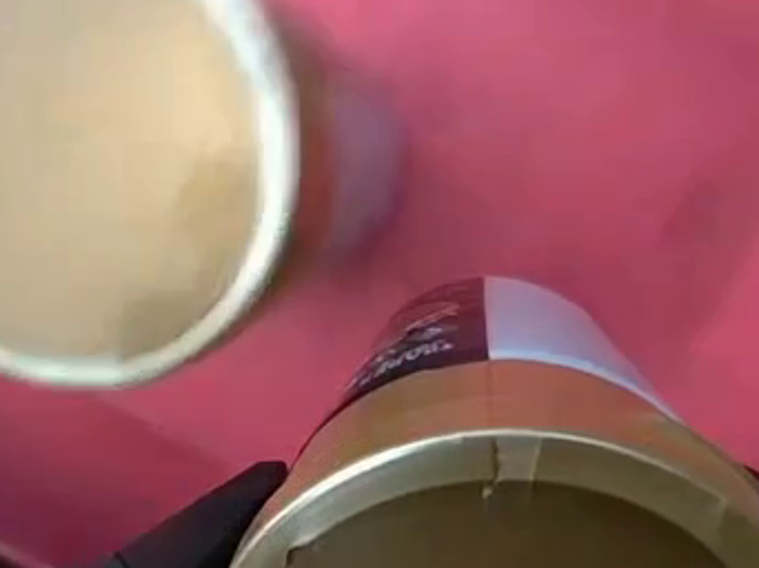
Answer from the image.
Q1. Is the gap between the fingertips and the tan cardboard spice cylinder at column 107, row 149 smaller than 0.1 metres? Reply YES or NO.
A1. YES

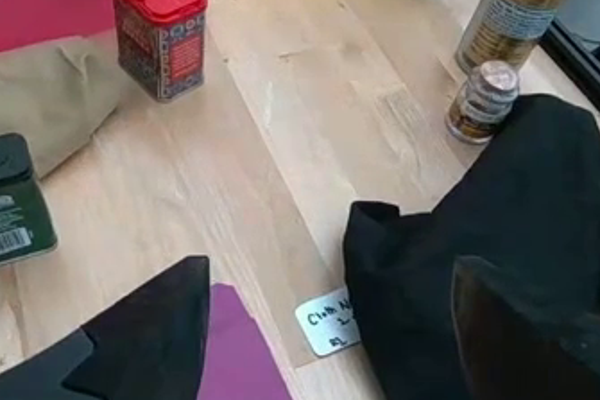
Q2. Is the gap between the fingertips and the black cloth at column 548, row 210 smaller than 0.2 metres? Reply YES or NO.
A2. NO

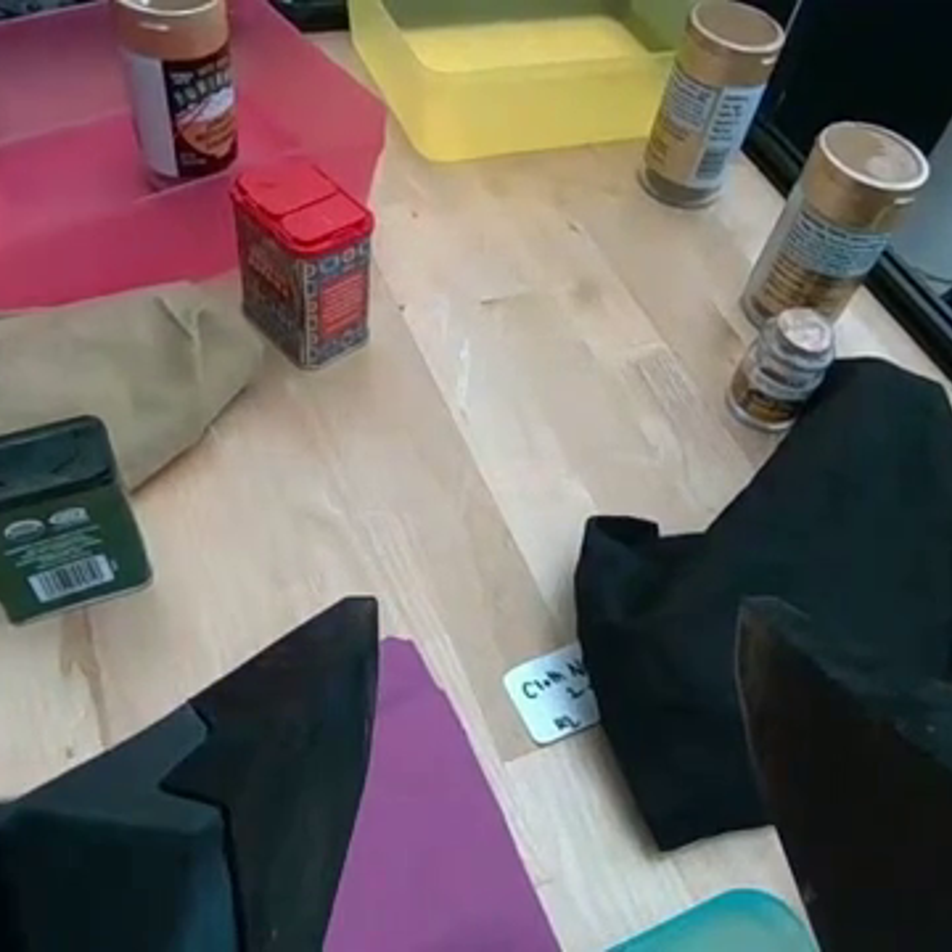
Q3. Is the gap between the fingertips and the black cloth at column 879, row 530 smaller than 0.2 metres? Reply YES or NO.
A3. NO

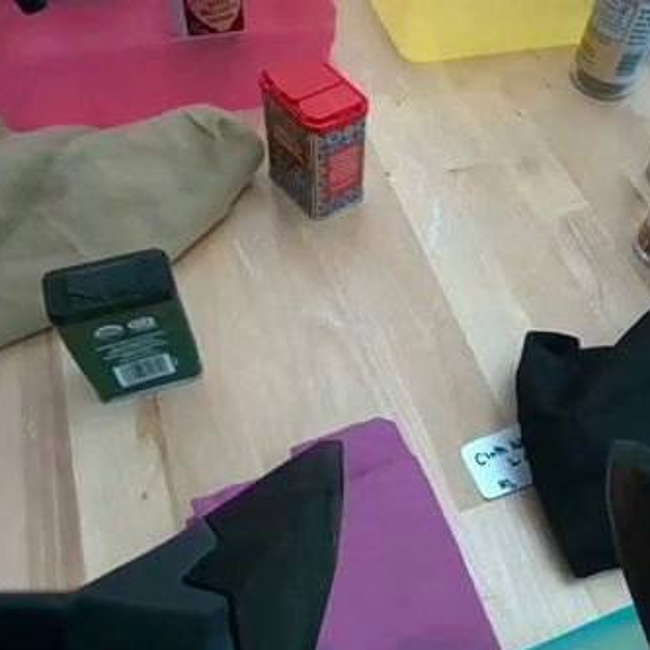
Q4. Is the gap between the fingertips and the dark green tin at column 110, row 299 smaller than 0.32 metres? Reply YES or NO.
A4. YES

